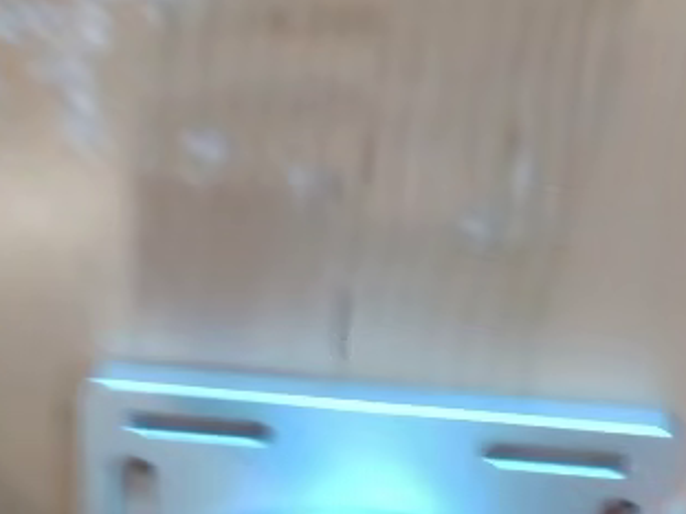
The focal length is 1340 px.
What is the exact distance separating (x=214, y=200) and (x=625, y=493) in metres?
0.110

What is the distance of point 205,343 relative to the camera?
0.921 feet

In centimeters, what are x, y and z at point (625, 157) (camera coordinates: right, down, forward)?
(5.4, -1.9, 25.8)

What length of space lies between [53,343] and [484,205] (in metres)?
0.095

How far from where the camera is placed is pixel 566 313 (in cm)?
27.4

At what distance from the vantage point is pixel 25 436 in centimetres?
29.4

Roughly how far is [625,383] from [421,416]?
43 mm

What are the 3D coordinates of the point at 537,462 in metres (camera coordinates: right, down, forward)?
(0.042, 0.044, 0.287)

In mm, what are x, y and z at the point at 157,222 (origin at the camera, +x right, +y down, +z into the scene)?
(-37, -7, 268)

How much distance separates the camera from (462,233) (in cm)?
26.7

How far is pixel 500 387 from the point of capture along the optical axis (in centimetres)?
28.3

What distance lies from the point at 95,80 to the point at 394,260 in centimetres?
6.9

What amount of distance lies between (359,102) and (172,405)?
0.076 metres

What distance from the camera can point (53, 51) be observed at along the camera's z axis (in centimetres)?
25.1

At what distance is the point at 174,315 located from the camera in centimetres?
27.7

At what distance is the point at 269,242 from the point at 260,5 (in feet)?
0.160

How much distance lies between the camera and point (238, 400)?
0.278 m

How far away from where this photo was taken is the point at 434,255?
269 millimetres
